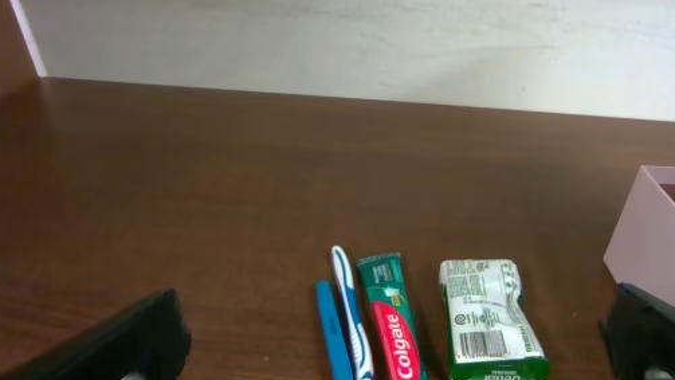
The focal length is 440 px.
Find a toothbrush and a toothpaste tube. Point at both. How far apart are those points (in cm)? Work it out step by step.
Toothbrush: at (361, 351), depth ≈ 26.3 cm
Toothpaste tube: at (379, 267), depth ≈ 32.8 cm
Offset in the image plane ≈ 3.5 cm
Depth offset = 32.8 - 26.3 = 6.5 cm
Total distance = √(offset in the image plane² + depth offset²) = √(3.5² + 6.5²) = 7.4 cm
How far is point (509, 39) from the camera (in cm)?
58.3
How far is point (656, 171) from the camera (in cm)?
32.1
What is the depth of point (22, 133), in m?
0.499
